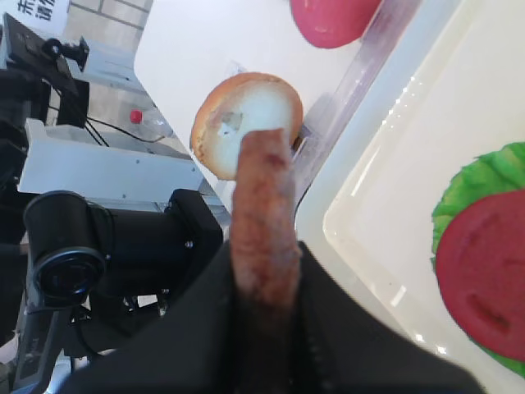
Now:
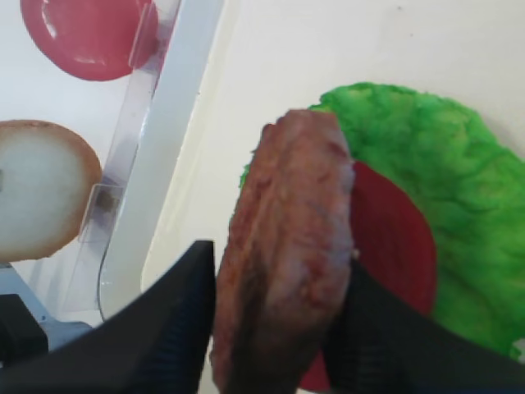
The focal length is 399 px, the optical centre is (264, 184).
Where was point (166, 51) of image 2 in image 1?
[399, 37]
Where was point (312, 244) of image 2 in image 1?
moved
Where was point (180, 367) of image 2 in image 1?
on the gripper
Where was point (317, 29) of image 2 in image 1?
out of view
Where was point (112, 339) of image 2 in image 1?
on the gripper
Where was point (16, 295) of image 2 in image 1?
[198, 193]
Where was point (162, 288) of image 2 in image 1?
on the gripper
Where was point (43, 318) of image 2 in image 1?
[219, 217]
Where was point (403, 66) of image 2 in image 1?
out of view
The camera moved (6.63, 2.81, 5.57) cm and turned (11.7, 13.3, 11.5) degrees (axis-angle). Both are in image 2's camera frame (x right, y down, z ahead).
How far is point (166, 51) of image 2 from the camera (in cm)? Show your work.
Same point in image 1: (399, 37)
Lens distortion: small
Corrected for the turn = (399, 37) rotated by (-11.7, -13.3, -11.5) degrees = (277, 115)
Shift in x = 277 − 166 = 111 px
Pixels from centre = 277 − 264 = 13 px
Depth = (focal length × move right − pixels from centre × move ahead) / shift = (399 × 6.63 − 13 × 5.57) / 111 = (2645.37 − 72.41) / 111 = 2572.96 / 111 = 23.2 cm
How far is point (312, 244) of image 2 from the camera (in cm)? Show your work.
Same point in image 1: it moved, so can't triangulate
Depth ≈ 8.4 cm
